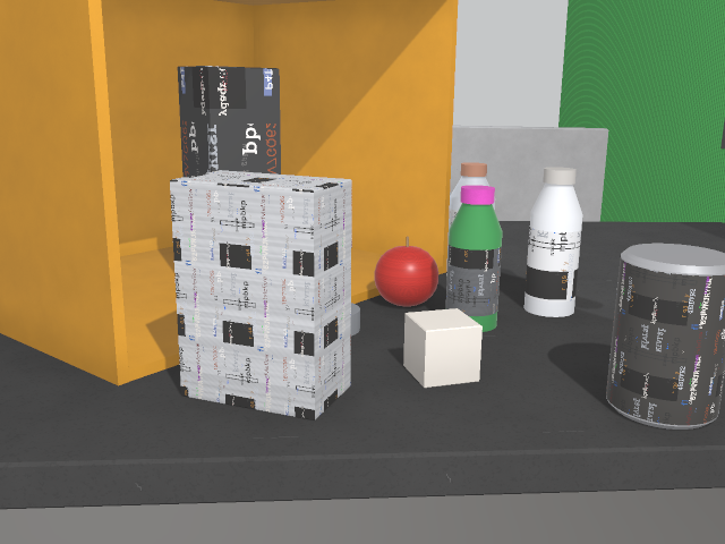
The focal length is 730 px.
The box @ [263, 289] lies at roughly eighteen inches from the camera.
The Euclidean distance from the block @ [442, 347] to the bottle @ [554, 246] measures eight inches.
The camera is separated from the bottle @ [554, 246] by twenty-seven inches.
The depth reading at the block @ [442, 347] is twenty-one inches.
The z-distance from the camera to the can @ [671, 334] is eighteen inches.
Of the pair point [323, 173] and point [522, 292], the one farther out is point [323, 173].
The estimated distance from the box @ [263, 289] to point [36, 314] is nine inches.
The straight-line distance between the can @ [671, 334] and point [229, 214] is eleven inches.
